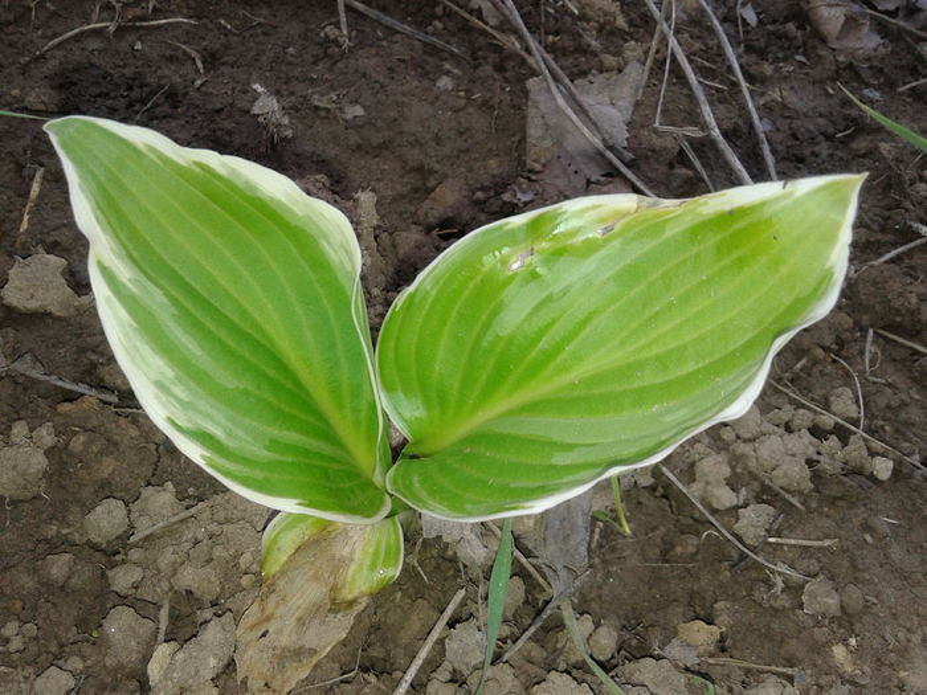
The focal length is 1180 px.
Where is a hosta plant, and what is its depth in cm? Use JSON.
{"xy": [449, 348], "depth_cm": 31.9}
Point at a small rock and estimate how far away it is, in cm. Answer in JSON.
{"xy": [126, 637], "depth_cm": 33.7}
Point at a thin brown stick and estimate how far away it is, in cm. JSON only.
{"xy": [107, 27], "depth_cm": 44.0}
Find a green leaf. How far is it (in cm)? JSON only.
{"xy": [600, 335], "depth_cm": 30.3}
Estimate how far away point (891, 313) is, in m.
0.421
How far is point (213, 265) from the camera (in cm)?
30.8
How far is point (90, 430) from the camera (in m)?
0.360
